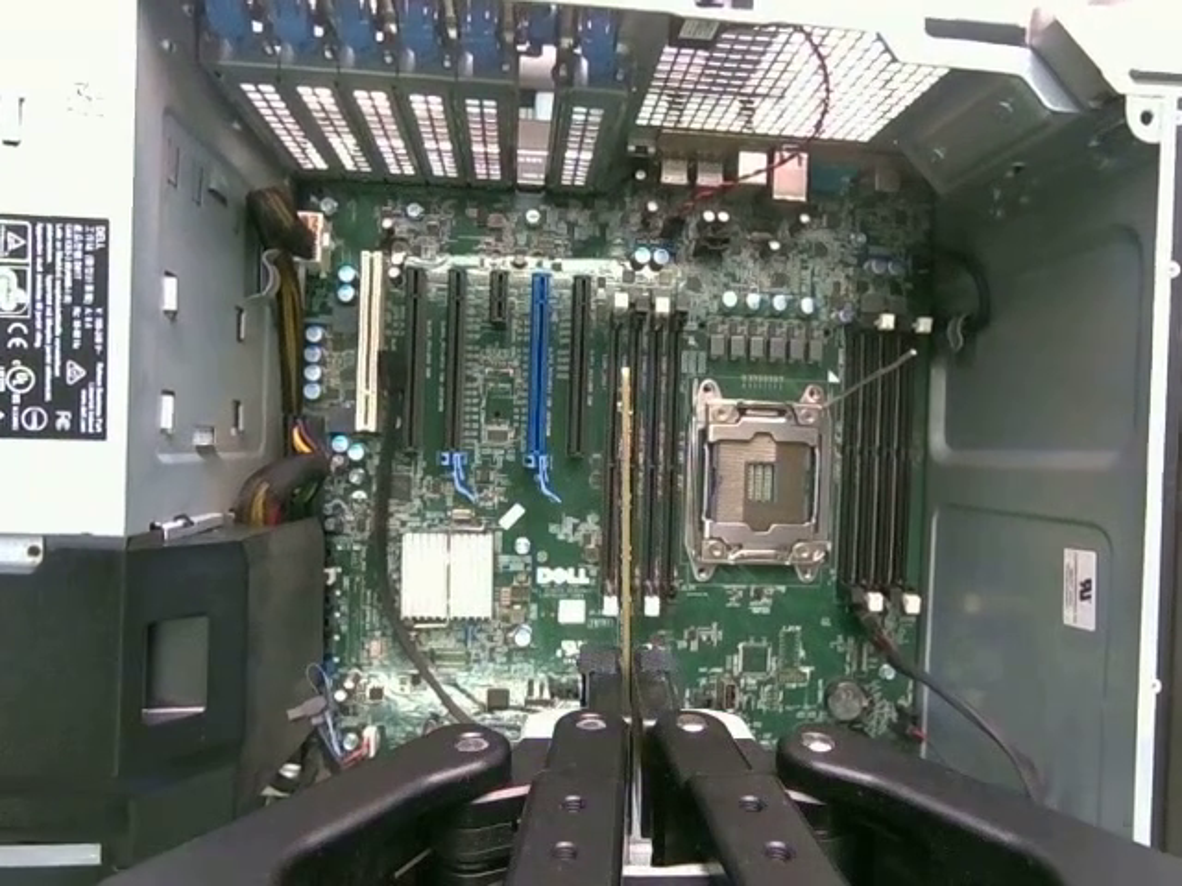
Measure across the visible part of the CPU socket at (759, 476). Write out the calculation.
Real size ≈ 8.4 cm
Edges: (757, 563), (761, 401)
Apparent size = √((761 − 757)² + (563 − 401)²) = 162 px
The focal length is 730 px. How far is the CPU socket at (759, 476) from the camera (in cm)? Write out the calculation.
Distance = focal length × real size ÷ apparent size = 730 × 8.4 ÷ 162 = 37.9 cm
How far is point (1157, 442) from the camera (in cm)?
23.8
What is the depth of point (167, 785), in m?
0.224
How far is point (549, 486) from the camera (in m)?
0.368
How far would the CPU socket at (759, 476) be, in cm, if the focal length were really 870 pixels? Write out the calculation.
Distance = focal length × real size ÷ apparent size = 870 × 8.4 ÷ 162 = 45.1 cm
